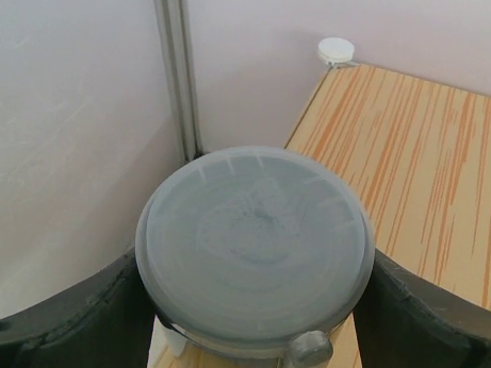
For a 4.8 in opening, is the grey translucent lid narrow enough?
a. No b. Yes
b
